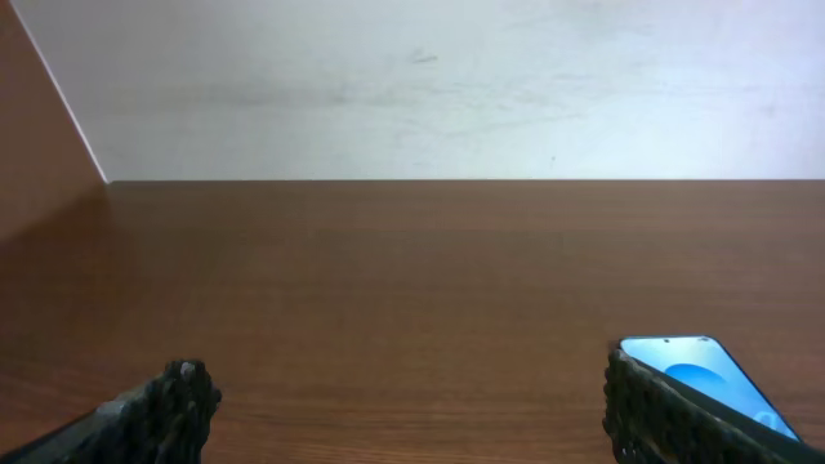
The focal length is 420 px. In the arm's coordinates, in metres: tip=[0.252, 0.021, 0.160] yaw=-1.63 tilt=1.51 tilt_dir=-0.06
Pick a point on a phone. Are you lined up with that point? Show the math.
Phone: pixel (691, 358)
Spot straight below the gripper: below the picture
Error right in the picture ~ 0.198 m
Error up in the picture ~ 0.152 m
Picture right, in the arm's axes = (cos(yaw), sin(yaw)) = (cos(-1.63), sin(-1.63)) = (-0.059, -0.998)
Picture up, in the arm's axes = (-sin(yaw), cos(yaw)) = (0.998, -0.059)
Move = error right * picture right + error up * picture up = 0.198 * (-0.059, -0.998) + 0.152 * (0.998, -0.059) = (0.140, -0.207) m
Goal = tip + move = (0.252, 0.021) + (0.140, -0.207) = (0.392, -0.186) m
Distance to move = sqrt(0.140**2 + (-0.207)**2) = 0.250 m
Lined up (within 0.02 m)? 0.250 >= 0.02, so no
